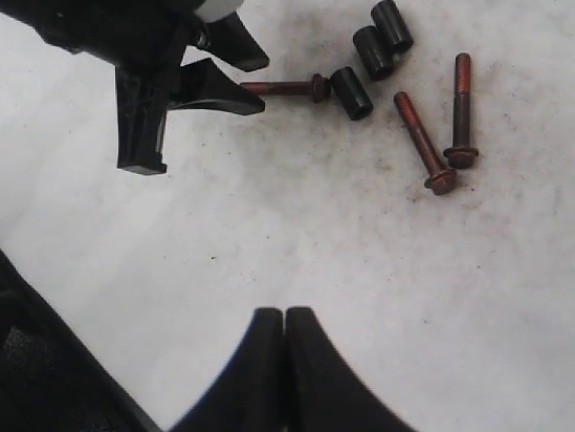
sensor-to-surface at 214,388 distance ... 8.3 cm
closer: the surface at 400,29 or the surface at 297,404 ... the surface at 297,404
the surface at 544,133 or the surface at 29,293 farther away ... the surface at 29,293
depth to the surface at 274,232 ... 36.7 cm
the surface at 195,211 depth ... 39.6 cm
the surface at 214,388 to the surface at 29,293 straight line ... 42.4 cm
